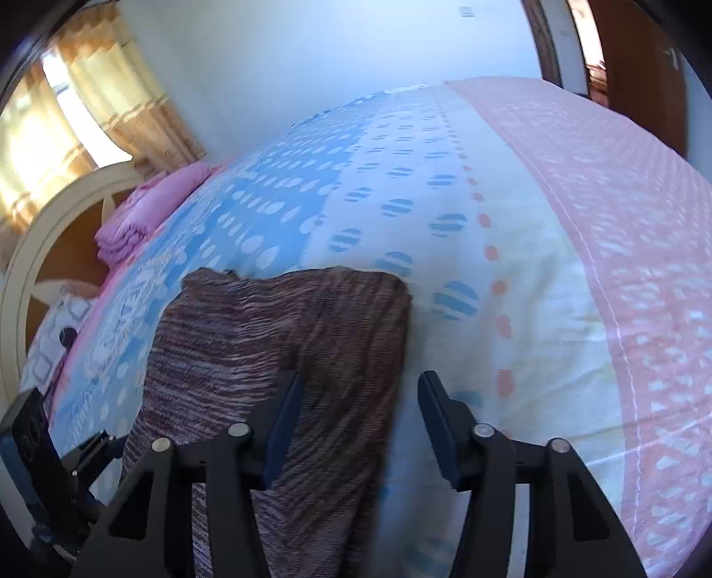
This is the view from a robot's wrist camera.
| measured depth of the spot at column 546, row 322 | 12.5 cm |
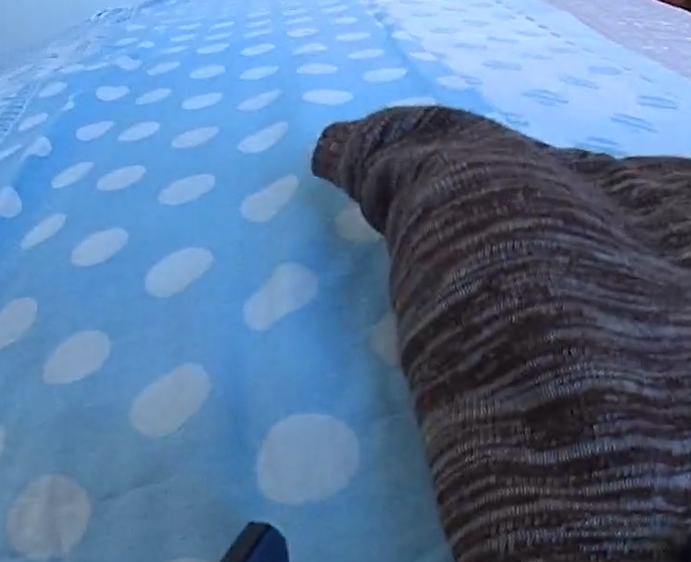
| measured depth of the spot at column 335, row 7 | 64.9 cm |
